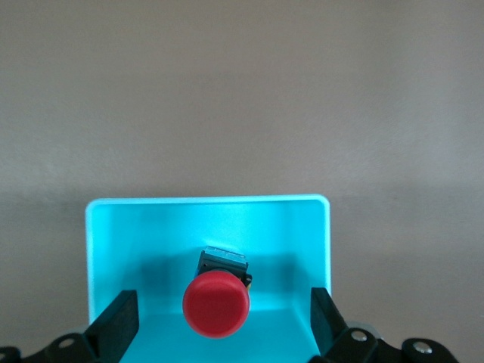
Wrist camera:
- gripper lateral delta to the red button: Left 0.5 centimeters
